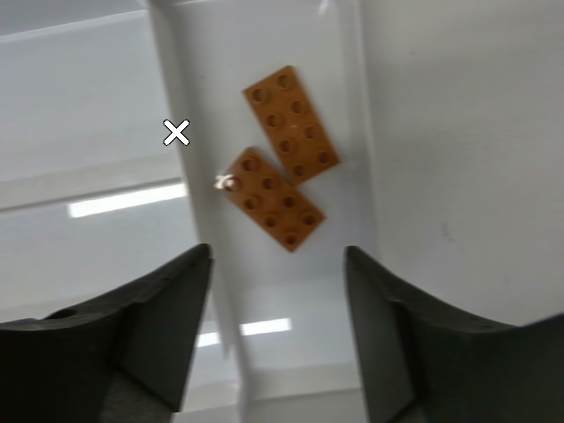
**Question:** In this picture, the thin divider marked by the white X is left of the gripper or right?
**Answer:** Left.

